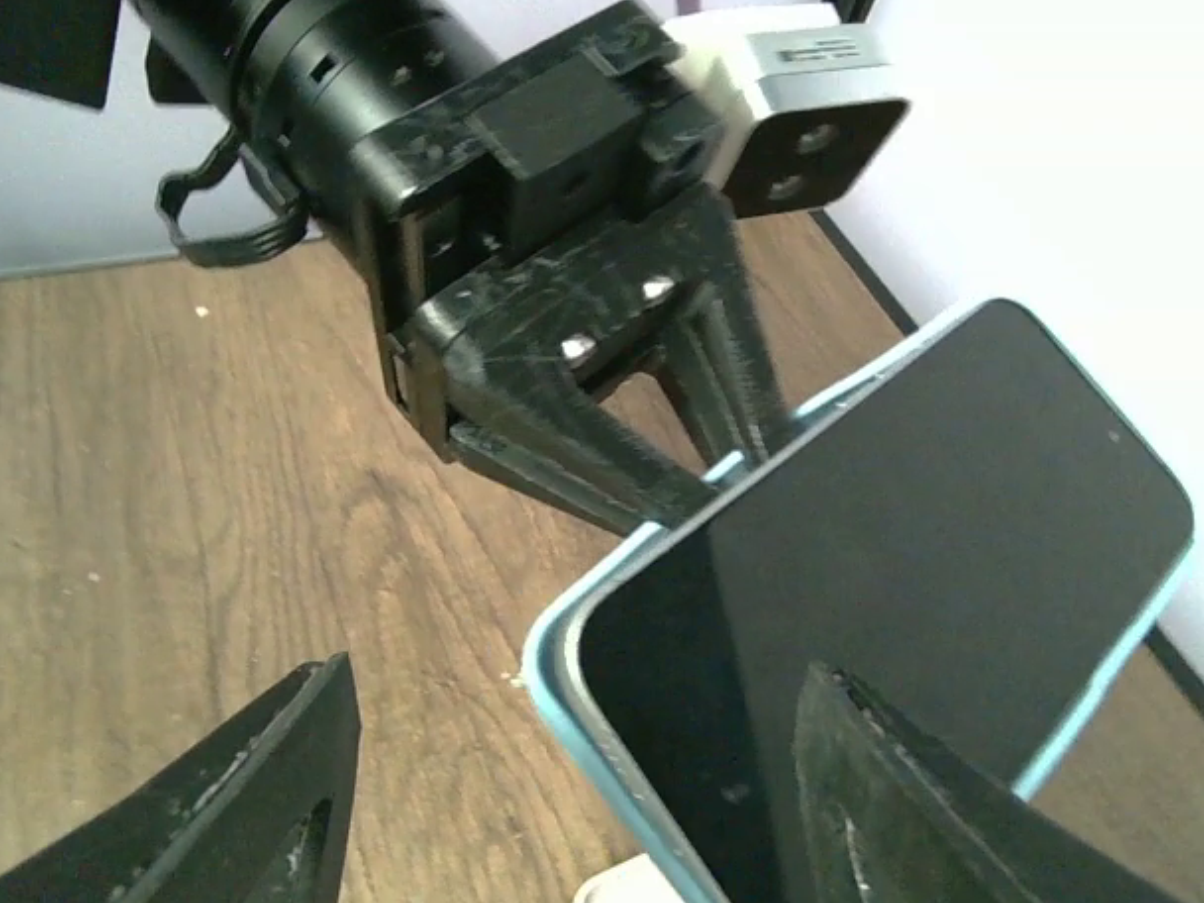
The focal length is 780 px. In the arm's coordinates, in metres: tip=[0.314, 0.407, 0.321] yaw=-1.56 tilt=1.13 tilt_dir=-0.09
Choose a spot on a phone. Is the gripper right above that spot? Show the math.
Phone: at (971, 543)
Spot straight below the gripper: below the picture
Offset right in the picture ≈ 0.083 m
Offset up in the picture ≈ 0.048 m
Picture right, in the arm's axes = (cos(yaw), sin(yaw)) = (cos(-1.56), sin(-1.56)) = (0.011, -1.000)
Picture up, in the arm's axes = (-sin(yaw), cos(yaw)) = (1.000, 0.011)
Move = offset right × picture right + offset up × picture up = 0.083 × (0.011, -1.000) + 0.048 × (1.000, 0.011) = (0.049, -0.082) m
New position = tip + move = (0.314, 0.407) + (0.049, -0.082) = (0.363, 0.325) m
Distance to move = √(0.049² + (-0.082)²) = 0.096 m
Lined up (within 0.02 m)? 0.096 ≥ 0.02, so no
